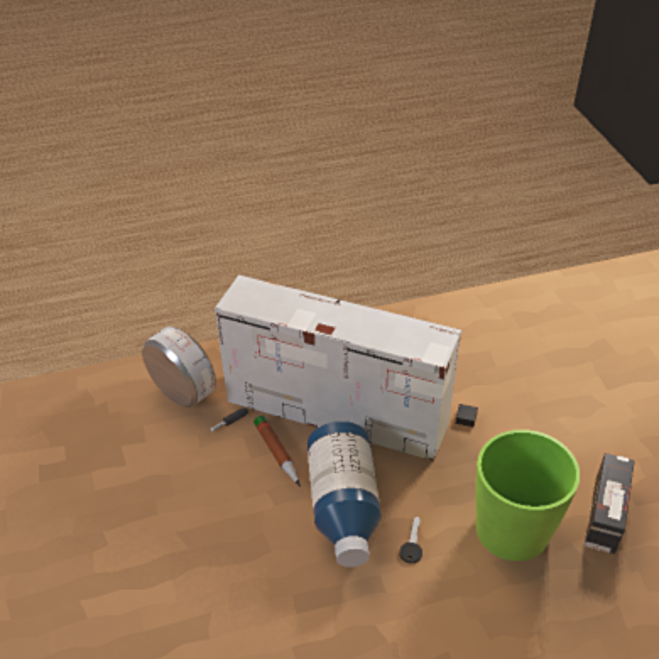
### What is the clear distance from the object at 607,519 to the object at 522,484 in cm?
3

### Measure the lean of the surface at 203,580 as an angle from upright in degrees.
90

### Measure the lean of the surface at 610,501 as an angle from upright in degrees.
90

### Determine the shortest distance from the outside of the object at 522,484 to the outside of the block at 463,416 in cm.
9

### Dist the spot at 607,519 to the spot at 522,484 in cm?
9

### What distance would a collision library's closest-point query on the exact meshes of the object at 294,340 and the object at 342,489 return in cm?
2

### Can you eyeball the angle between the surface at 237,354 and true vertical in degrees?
0

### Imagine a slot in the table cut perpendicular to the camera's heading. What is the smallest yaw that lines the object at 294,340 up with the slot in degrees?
21

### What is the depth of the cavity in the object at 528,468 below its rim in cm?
9

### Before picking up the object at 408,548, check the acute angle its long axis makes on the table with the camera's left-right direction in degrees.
86

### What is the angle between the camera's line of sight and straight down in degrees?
47

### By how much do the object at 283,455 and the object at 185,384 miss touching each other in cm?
6

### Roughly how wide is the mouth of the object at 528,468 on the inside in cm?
8

